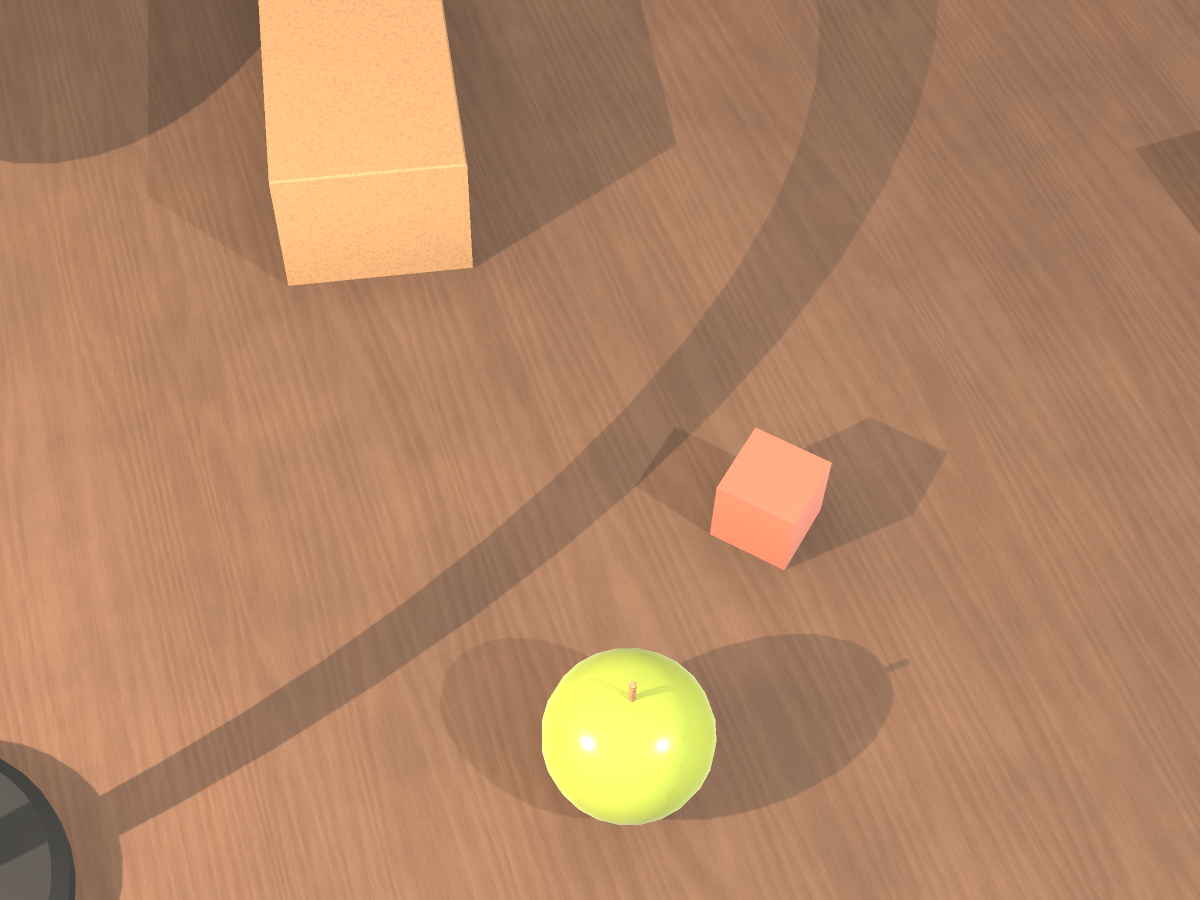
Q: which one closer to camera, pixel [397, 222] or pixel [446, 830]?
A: pixel [446, 830]
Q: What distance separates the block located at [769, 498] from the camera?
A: 0.634m
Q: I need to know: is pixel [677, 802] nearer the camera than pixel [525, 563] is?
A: yes
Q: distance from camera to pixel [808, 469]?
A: 0.642m
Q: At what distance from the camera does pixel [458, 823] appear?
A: 0.591m
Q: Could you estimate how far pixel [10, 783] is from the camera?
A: 0.576m
